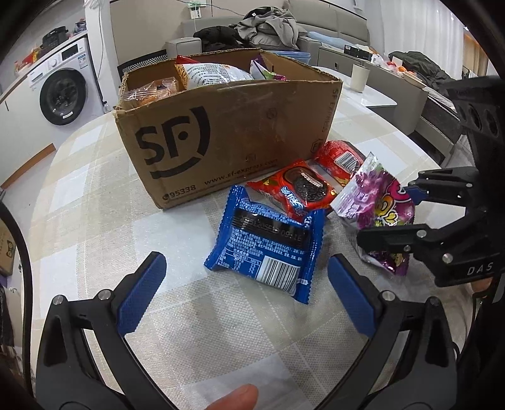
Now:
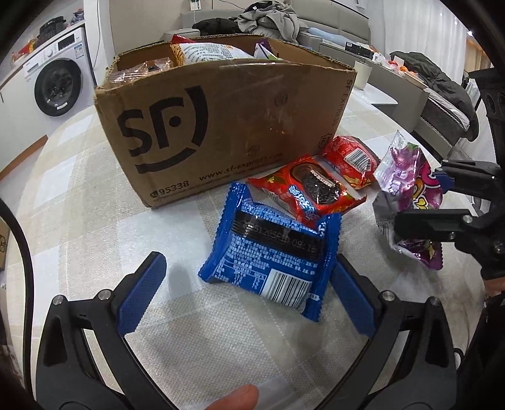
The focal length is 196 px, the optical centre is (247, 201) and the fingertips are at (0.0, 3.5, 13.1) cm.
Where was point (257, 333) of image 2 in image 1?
[255, 315]
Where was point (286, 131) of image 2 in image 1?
[279, 139]
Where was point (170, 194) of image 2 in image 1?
[180, 196]
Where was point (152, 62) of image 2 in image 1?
[159, 81]
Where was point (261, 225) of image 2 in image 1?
[255, 219]
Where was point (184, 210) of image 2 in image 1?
[191, 211]
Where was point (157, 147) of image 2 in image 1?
[168, 157]
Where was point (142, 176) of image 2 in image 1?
[156, 181]
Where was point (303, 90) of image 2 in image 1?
[291, 103]
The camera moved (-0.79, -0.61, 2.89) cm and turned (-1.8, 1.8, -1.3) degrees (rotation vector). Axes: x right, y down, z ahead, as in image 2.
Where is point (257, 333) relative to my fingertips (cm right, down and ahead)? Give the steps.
In image 1: (255, 315)
Lens distortion: too large to triangulate
Estimated depth ≈ 12.2 cm
Right of the camera ≈ 0.7 cm
Down from the camera ≈ 9.9 cm
From the fingertips = (right, down, depth) - fingertips = (0.7, 9.9, 12.2) - (0.0, 3.5, 13.1) = (0.7, 6.4, -0.9) cm
Between the fingers? no
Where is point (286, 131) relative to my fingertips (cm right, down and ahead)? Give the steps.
In image 1: (279, 139)
Lens distortion: small
With the camera's turn undone = (279, 139) rotated by (1.8, -1.8, 1.3) degrees = (274, 133)
Disparity in x = 274 - 286 = -12 px
Pixels from centre = 274 - 247 = 27 px
Depth = (focal length * move right - pixels from centre * move ahead) / disparity = (196 * (-0.79) - 27 * 2.89) / (-12) = (-154.84 - 78.03) / (-12) = -232.87 / (-12) = 19.4 cm
Right of the camera ≈ 4.1 cm
Down from the camera ≈ -7.5 cm
From the fingertips = (right, down, depth) - fingertips = (4.1, -7.5, 19.4) - (0.0, 3.5, 13.1) = (4.1, -11.0, 6.3) cm
Between the fingers? no
